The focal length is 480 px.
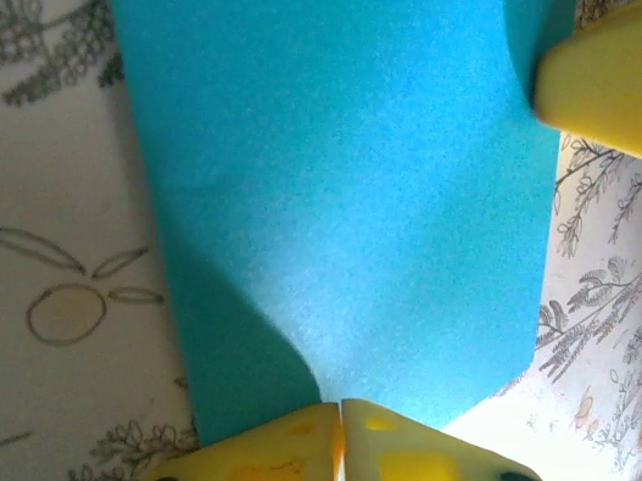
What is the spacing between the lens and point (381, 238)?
0.086 meters

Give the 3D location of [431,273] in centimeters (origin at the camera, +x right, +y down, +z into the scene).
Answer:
(2.3, 0.7, 9.8)

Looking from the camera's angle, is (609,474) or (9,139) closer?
(9,139)

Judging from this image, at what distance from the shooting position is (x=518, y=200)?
110 mm

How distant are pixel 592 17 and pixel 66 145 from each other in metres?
0.115

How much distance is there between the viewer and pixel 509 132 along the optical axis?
101 millimetres

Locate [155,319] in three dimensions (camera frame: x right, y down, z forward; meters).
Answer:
(-0.023, 0.011, 0.066)

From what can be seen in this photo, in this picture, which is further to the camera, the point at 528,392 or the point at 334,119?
the point at 528,392

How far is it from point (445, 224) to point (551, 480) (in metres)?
0.142

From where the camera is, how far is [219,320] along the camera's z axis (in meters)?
0.070

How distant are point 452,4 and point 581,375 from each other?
0.141 meters

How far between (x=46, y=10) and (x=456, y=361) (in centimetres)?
10.2

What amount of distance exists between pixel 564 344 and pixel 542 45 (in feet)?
0.312

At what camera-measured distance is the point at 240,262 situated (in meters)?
0.070

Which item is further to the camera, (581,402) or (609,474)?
(609,474)

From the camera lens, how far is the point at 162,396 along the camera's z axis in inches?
2.73

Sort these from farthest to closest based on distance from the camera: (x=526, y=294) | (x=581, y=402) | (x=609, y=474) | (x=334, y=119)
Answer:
(x=609, y=474) → (x=581, y=402) → (x=526, y=294) → (x=334, y=119)

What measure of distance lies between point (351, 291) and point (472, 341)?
46 millimetres

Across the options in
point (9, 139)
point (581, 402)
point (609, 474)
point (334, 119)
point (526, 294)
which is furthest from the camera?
point (609, 474)

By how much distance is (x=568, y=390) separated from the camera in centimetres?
16.3

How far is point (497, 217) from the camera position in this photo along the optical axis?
0.107 meters

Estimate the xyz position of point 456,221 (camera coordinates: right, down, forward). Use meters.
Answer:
(0.028, -0.004, 0.098)

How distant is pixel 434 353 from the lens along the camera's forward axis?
106mm
